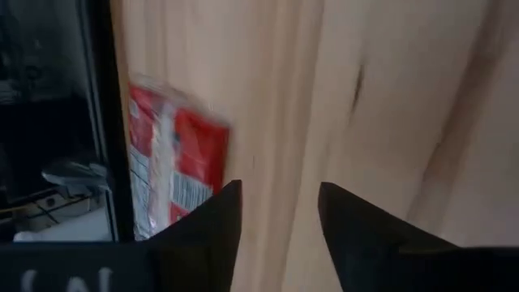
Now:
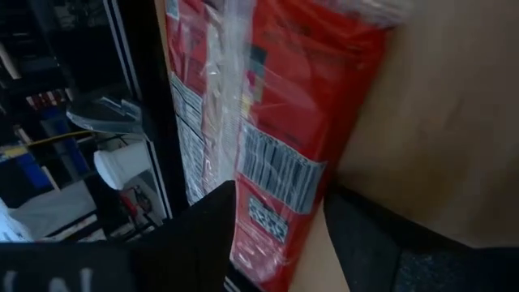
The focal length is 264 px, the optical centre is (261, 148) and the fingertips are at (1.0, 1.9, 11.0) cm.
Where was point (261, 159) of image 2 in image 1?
[181, 190]
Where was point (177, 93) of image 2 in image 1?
[133, 158]
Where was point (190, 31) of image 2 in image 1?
[144, 124]
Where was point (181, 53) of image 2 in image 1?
[137, 135]
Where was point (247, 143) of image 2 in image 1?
[174, 182]
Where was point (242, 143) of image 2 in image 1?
[172, 182]
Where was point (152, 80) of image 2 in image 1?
[115, 151]
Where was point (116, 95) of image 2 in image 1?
[85, 161]
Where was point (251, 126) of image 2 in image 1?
[176, 172]
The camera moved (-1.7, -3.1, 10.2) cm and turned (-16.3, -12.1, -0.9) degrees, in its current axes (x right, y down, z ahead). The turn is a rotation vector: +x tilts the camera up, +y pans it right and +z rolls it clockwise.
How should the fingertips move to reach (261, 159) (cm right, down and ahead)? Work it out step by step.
Match in image 1: (181, 190)
Lens distortion: small
With the camera's turn undone = (181, 190) rotated by (16.3, 12.1, 0.9) degrees = (240, 113)
Disparity in y = 113 - 159 = -46 px
Pixels from centre = 113 - 148 = -35 px
Depth = (focal length * move down - pixels from centre * move ahead) / disparity = (264 * (-3.1) - (-35) * 10.2) / (-46) = (-818.4 - (-357)) / (-46) = -461.4 / (-46) = 10.0 cm
Right of the camera = (x - centre x) * depth / focal length = (261 - 261) * 10.0 / 264 = 0.0 cm
Down from the camera = (y - centre y) * depth / focal length = (159 - 148) * 10.0 / 264 = 0.4 cm
Offset = (right, down, depth) - fingertips = (0.0, 0.4, 10.0) - (1.0, 1.9, 11.0) = (-1.0, -1.5, -1.0) cm
Between the fingers? maybe
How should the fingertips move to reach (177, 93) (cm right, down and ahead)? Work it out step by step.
Match in image 1: (133, 158)
Lens distortion: small
With the camera's turn undone = (133, 158) rotated by (16.3, 12.1, 0.9) degrees = (194, 82)
Disparity in x = 194 - 177 = 17 px
Pixels from centre = 194 - 261 = -67 px
Depth = (focal length * move right - pixels from centre * move ahead) / disparity = (264 * (-1.7) - (-67) * 10.2) / 17 = (-448.8 - (-683.4)) / 17 = 234.6 / 17 = 13.8 cm
Right of the camera = (x - centre x) * depth / focal length = (177 - 261) * 13.8 / 264 = -4.4 cm
Down from the camera = (y - centre y) * depth / focal length = (93 - 148) * 13.8 / 264 = -2.9 cm
Offset = (right, down, depth) - fingertips = (-4.4, -2.9, 13.8) - (1.0, 1.9, 11.0) = (-5.4, -4.8, 2.8) cm
Between the fingers? no
